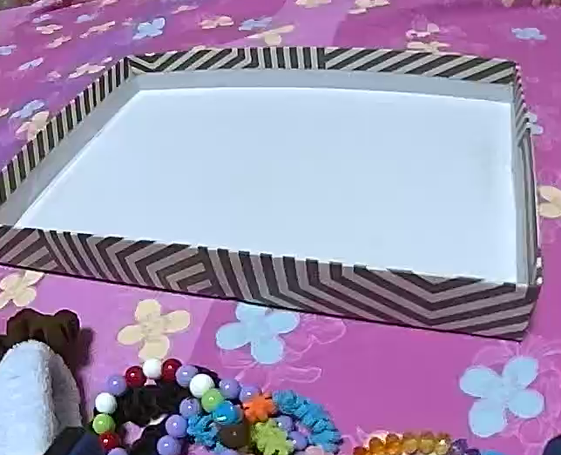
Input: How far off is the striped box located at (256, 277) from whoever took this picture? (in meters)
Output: The striped box located at (256, 277) sits about 0.240m away.
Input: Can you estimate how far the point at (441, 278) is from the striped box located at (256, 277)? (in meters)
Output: It comes to 0.082m.
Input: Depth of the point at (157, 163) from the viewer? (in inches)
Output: Close to 14.4in.
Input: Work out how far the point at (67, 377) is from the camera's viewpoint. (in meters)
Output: Depth: 0.221m.
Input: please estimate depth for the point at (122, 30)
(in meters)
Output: That's 0.644m.
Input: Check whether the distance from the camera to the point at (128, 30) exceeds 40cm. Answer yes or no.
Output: Yes
